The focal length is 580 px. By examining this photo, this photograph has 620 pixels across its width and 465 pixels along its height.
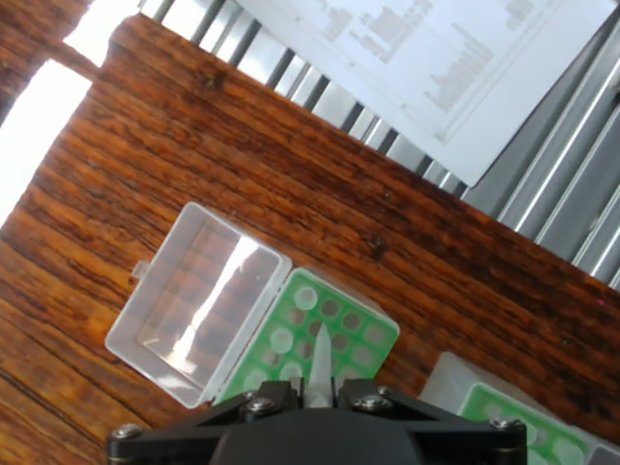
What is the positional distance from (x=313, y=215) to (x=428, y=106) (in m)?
0.145

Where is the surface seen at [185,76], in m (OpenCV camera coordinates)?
(-0.114, -0.143, 0.540)

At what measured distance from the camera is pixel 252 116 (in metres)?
0.538

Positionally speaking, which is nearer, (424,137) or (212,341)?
(212,341)

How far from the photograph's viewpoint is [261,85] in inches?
21.16

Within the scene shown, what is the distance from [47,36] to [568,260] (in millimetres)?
521

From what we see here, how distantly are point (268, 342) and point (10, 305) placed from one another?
287 millimetres

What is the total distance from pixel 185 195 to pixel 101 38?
16.3 centimetres

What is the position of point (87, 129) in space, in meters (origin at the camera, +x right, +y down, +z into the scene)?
(-0.205, -0.094, 0.544)

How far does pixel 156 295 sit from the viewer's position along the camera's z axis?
18.36 inches

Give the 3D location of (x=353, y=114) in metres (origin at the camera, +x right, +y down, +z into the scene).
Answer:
(0.040, -0.109, 0.535)

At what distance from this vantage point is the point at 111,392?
21.51 inches

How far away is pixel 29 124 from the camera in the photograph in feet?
1.792

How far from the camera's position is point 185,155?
0.541 metres

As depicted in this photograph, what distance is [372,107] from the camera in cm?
53.4

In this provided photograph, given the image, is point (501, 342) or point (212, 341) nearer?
point (212, 341)

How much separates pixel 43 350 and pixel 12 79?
9.88 inches

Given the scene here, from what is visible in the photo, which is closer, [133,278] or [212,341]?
[212,341]

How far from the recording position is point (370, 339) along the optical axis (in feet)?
1.323

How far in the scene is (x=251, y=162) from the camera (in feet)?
1.767

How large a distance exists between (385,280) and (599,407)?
0.743 feet
